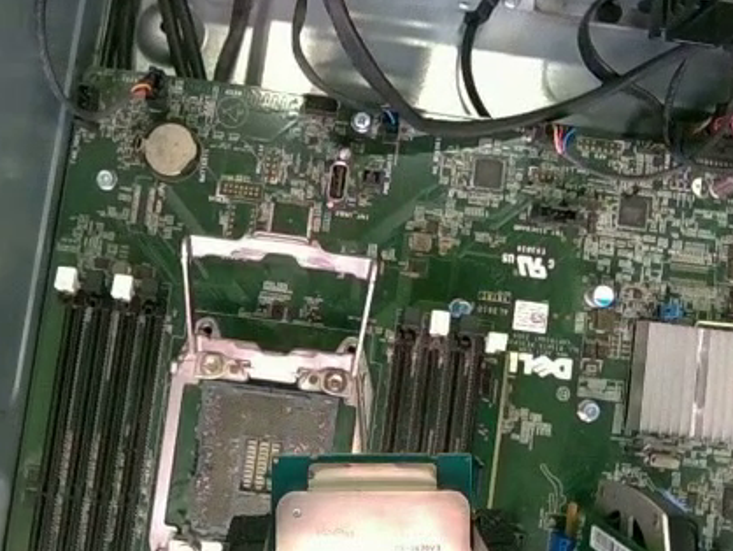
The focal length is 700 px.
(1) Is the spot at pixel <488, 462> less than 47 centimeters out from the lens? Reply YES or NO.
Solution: YES.
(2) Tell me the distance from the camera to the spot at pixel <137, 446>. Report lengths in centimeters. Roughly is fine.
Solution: ~26 centimeters.
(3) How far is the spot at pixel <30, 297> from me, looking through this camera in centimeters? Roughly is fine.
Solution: ~25 centimeters.
